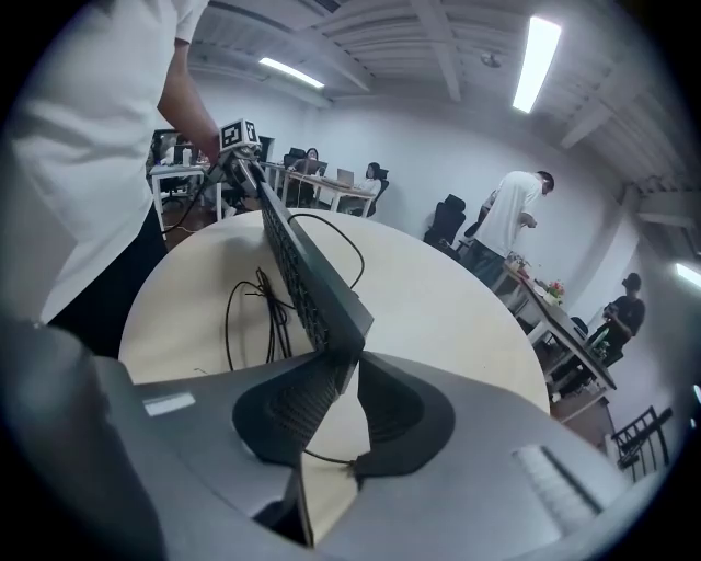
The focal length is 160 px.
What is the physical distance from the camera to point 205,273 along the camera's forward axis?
21.4 centimetres

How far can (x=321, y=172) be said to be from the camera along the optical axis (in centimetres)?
193.3

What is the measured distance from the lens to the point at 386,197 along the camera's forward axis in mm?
2582

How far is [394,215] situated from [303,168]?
157.9cm

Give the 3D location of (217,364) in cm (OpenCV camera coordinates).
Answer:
(-13.3, 8.9, 12.6)

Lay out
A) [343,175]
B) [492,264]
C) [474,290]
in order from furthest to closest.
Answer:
1. [343,175]
2. [492,264]
3. [474,290]

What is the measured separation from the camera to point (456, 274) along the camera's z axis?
0.547 m

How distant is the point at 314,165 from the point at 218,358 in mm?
2258

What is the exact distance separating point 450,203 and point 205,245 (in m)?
2.576

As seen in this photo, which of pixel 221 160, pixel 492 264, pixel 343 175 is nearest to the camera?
pixel 221 160

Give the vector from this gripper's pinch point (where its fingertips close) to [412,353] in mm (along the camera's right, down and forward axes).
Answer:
(97, 61, 112)

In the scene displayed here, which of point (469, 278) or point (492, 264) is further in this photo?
point (492, 264)

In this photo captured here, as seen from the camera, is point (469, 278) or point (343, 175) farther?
point (343, 175)

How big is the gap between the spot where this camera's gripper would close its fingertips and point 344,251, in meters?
0.353

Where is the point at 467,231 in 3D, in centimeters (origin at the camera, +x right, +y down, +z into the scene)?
(139.5, -52.3, 169.4)

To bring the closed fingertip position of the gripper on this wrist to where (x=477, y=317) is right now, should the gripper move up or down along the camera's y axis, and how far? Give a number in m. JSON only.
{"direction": "down", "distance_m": 0.051}

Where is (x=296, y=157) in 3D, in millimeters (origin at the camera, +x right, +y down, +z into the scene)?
(-893, -1954, 2305)

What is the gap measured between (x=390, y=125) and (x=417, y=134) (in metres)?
0.498

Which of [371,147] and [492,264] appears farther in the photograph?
[371,147]

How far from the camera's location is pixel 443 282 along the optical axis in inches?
17.86

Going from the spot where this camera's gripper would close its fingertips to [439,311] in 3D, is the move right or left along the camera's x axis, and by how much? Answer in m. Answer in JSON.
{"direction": "right", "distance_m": 0.199}

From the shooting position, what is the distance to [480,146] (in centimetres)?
152.4

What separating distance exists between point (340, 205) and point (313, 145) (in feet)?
6.955

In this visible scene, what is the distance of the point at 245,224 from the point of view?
15.73 inches

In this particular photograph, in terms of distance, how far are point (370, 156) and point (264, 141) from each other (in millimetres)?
2295

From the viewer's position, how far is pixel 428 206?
7.382 feet

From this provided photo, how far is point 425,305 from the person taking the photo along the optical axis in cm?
33.0
